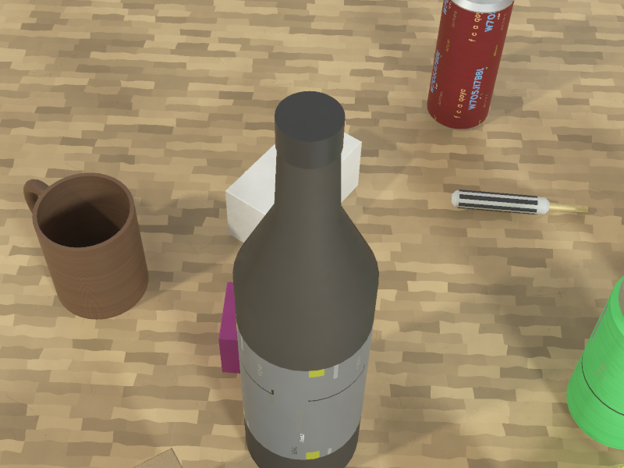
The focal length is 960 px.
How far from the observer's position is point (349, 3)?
0.92 meters

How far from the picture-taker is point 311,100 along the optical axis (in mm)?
411

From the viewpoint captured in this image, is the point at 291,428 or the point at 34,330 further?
the point at 34,330

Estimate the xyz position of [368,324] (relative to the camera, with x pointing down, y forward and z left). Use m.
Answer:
(0.047, 0.502, -0.030)

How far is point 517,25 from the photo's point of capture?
2.960ft

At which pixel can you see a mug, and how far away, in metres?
(84, 223), 0.707 metres

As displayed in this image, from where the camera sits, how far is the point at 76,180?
2.199 ft

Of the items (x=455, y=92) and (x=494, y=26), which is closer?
(x=494, y=26)

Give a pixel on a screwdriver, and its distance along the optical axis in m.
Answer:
(510, 203), 0.754 m

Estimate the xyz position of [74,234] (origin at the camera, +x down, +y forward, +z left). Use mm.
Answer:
(0, 710, 176)

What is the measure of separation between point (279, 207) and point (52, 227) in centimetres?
29.5

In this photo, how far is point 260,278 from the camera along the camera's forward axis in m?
0.47

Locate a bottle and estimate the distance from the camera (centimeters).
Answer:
[305, 300], 46.4 centimeters

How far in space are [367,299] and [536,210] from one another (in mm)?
313

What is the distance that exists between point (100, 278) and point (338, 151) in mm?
299

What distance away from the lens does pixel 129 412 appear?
651 millimetres

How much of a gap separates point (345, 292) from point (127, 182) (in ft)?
1.17

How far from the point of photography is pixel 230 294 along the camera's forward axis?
655 millimetres

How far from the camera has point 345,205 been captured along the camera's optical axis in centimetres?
76.5

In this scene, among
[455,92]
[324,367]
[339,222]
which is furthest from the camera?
[455,92]
